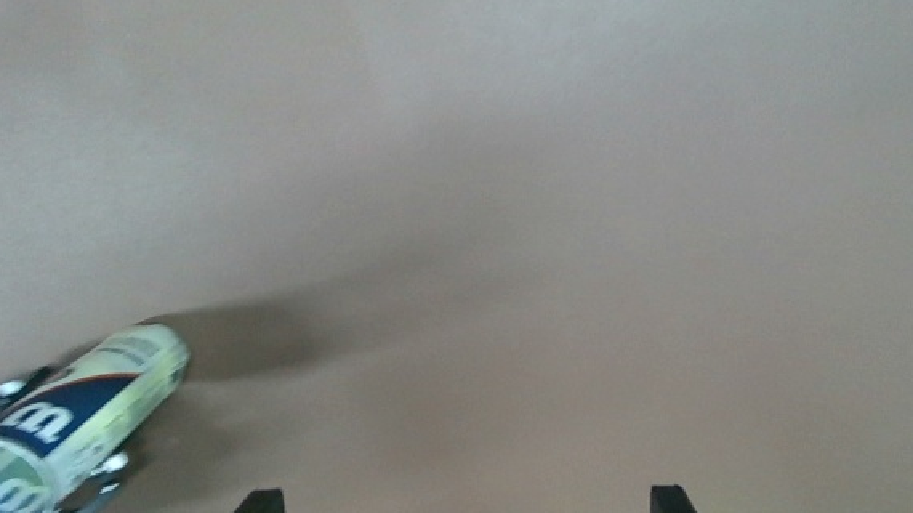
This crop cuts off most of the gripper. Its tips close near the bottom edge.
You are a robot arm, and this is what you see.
Find the distance between the can at (52,438) and the camera. Tell me briefly.
Answer: 42.4 cm or so.
Is the can at (52,438) left or right of the gripper, and by how much? Tell me briefly.
Answer: 30.3 cm left, more or less.
